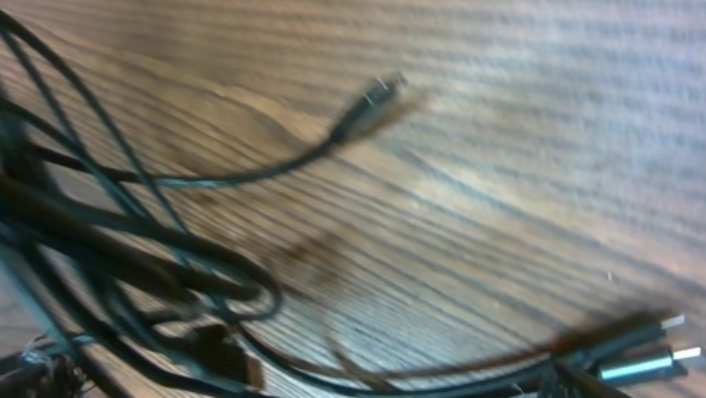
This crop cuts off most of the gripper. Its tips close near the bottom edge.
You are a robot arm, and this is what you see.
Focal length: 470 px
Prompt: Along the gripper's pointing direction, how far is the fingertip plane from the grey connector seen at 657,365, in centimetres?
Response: 4.7

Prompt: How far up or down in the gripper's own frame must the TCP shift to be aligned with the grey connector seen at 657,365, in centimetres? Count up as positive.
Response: -3.9

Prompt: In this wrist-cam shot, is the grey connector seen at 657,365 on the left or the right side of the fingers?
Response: right

